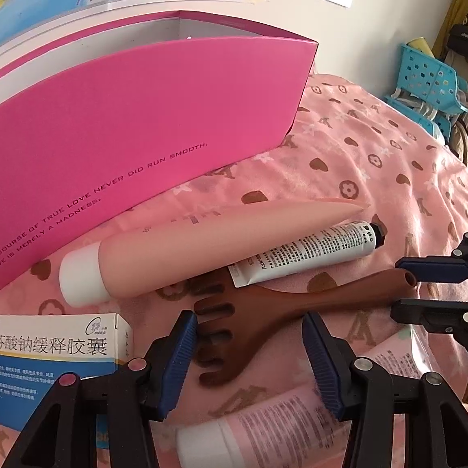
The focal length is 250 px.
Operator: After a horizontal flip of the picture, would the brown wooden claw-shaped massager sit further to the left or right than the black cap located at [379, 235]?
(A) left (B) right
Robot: (B) right
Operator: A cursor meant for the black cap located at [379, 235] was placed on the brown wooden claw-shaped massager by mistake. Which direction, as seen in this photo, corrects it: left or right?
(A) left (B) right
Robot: (B) right
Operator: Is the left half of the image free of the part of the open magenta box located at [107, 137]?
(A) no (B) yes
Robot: (A) no
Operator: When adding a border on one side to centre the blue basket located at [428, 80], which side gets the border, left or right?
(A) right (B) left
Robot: (A) right
